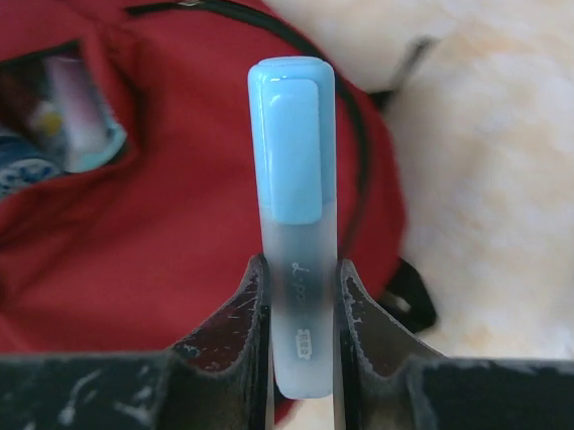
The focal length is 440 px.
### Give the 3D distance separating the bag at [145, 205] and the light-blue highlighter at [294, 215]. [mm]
202 millimetres

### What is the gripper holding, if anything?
a light-blue highlighter

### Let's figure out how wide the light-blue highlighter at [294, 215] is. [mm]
22 millimetres

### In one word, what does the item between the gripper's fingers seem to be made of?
plastic

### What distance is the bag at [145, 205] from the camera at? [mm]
294 millimetres

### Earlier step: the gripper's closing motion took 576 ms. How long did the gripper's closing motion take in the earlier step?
576 ms

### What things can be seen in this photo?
light-blue highlighter, red bag, black gripper fingers, pale tabletop

